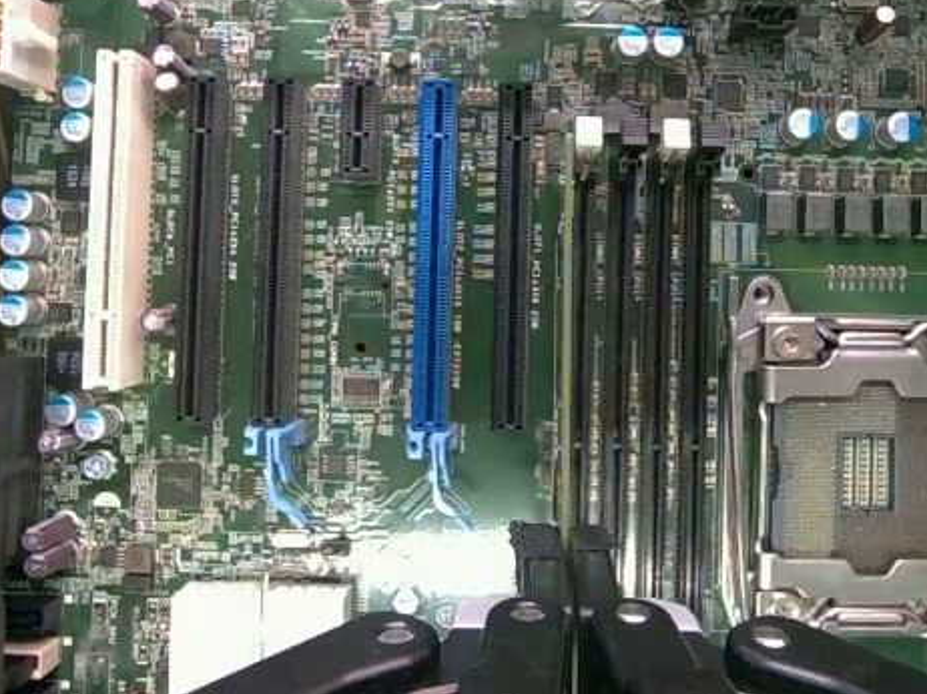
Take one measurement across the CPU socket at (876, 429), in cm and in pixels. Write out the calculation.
Physical span ≈ 8.4 cm
Opposite edges: (870, 632), (880, 317)
Span in pixels = √((880 - 870)² + (632 - 317)²) = 315 px
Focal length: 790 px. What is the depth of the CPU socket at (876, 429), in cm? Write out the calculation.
Distance = focal length × physical span / span in pixels = 790 × 8.4 / 315 = 21.1 cm
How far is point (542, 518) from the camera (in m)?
0.21
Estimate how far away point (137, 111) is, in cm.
20.4
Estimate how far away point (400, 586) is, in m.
0.21
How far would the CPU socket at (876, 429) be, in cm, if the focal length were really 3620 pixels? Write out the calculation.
Distance = focal length × physical span / span in pixels = 3620 × 8.4 / 315 = 96.5 cm
